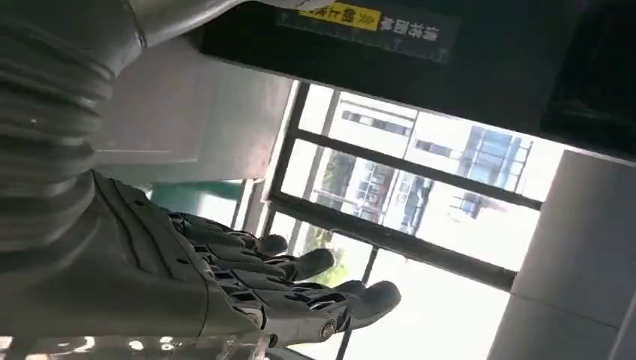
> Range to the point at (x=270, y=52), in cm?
37.7 cm.
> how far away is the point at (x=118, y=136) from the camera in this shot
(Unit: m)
0.325 m.
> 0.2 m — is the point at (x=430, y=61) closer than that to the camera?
Nope.
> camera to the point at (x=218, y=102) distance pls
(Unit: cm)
47.4 cm.
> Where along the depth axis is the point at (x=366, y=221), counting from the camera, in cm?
223.6 cm.
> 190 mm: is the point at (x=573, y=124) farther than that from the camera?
Yep.
